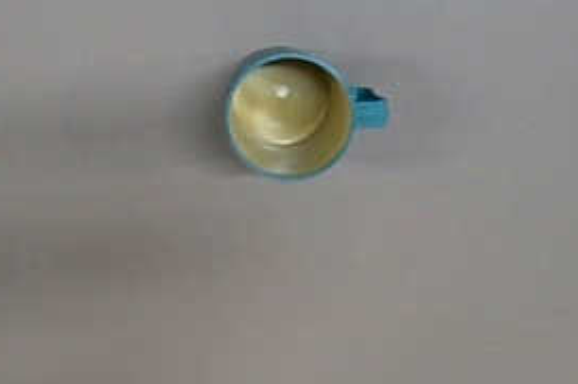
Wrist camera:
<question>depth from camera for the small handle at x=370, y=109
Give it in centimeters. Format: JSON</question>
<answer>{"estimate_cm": 57.2}</answer>
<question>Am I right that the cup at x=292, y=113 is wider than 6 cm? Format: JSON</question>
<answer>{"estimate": true}</answer>
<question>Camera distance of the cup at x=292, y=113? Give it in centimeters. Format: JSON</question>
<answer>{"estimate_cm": 60.7}</answer>
